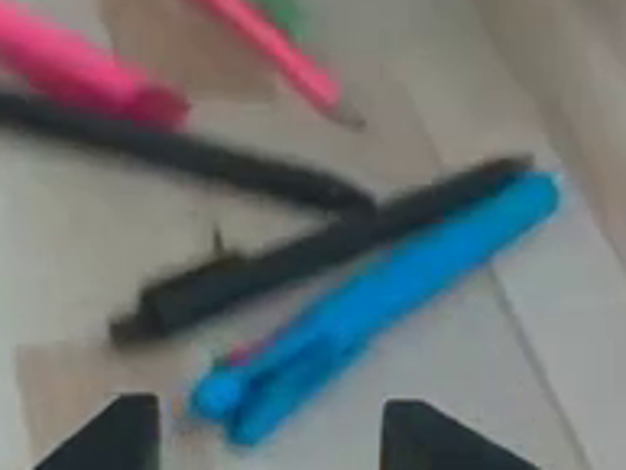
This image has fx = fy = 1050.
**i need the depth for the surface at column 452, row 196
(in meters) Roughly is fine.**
It's 0.30 meters away.

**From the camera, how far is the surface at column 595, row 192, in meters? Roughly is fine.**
About 0.33 meters from the camera.

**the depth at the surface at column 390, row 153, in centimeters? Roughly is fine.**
About 31 centimeters from the camera.

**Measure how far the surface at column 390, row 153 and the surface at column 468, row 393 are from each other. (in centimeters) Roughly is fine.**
Close to 8 centimeters.

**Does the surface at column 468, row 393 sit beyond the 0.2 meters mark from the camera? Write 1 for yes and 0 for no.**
1

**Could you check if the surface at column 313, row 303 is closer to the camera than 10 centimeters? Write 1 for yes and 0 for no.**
0

